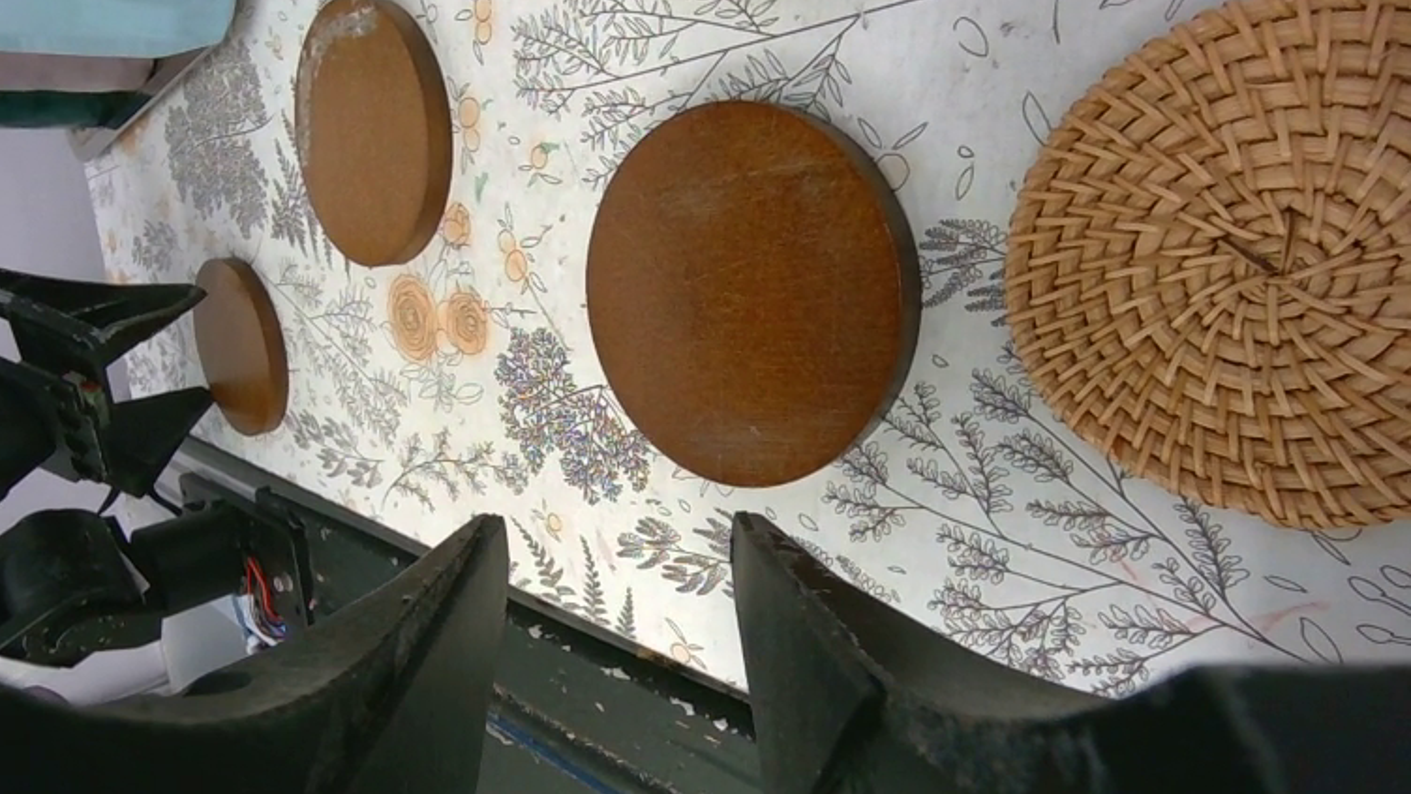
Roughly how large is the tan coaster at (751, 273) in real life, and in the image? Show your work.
True span ≈ 10.5 cm
Opposite edges: (753, 104), (753, 485)
Span in the image = 485 − 104 = 381 px
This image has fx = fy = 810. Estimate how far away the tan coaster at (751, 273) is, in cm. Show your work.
Depth = focal length × true span / span in the image = 810 × 10.5 / 381 = 22.3 cm
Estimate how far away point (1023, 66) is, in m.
0.176
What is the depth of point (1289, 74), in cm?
14.3
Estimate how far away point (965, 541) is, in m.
0.210
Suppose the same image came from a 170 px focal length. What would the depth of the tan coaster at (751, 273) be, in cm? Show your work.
Depth = focal length × true span / span in the image = 170 × 10.5 / 381 = 4.7 cm
